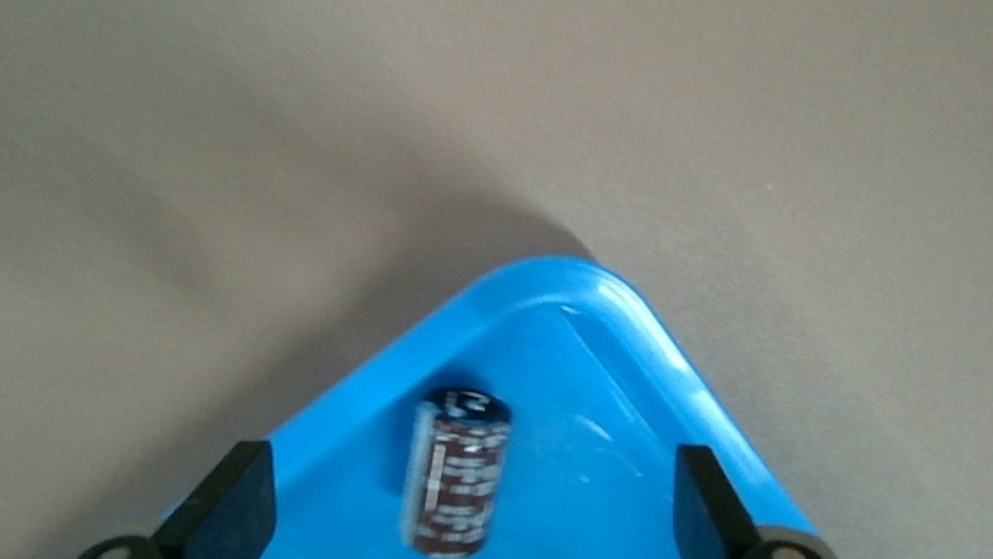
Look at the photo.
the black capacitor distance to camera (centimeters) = 20.4
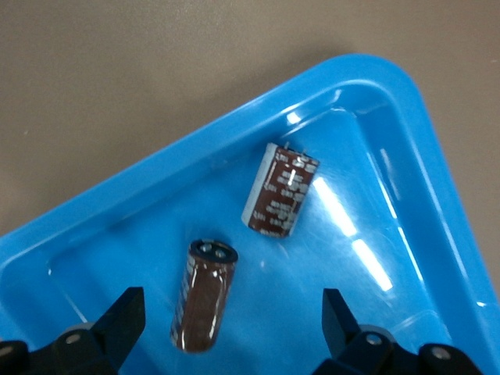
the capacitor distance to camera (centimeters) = 16.5
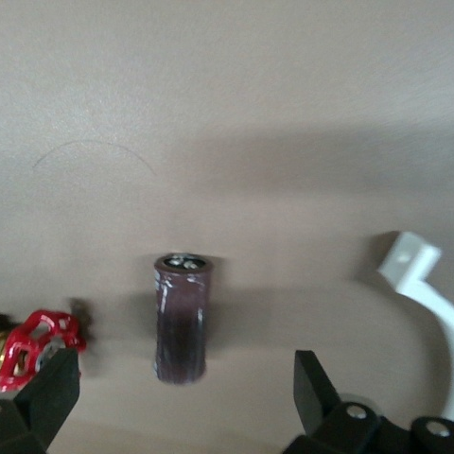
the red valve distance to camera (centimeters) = 16.8
